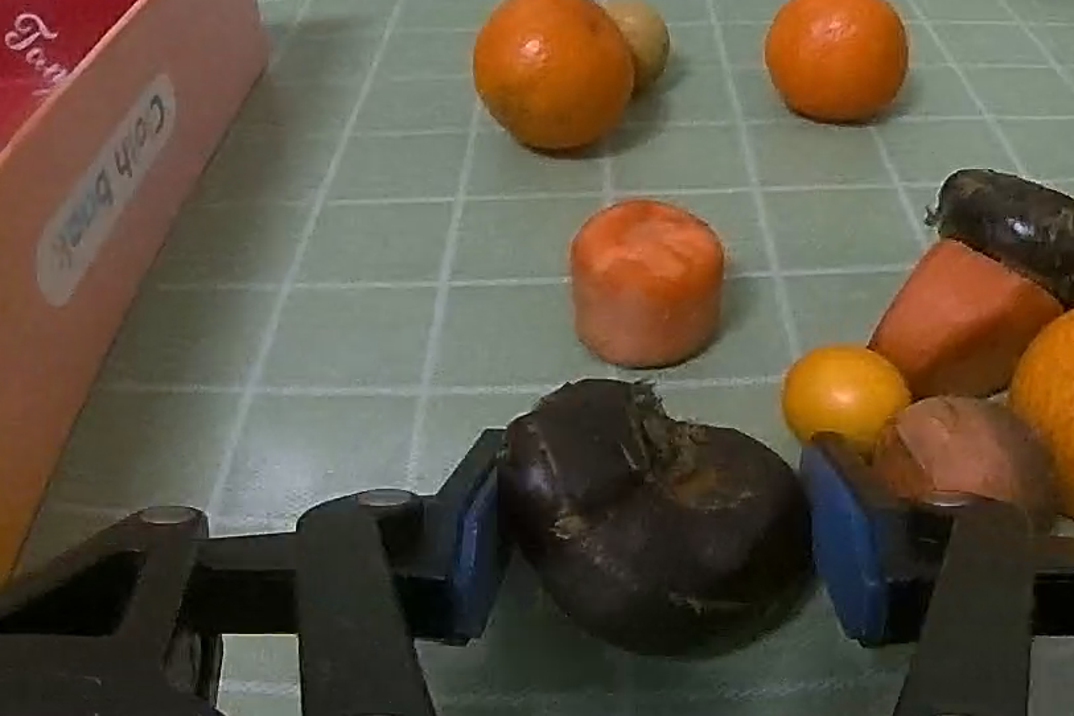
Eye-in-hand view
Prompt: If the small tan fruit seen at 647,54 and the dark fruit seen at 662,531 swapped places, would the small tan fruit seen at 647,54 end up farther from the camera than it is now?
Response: no

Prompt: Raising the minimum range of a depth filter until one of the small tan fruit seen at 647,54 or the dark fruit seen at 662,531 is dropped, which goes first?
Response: the dark fruit

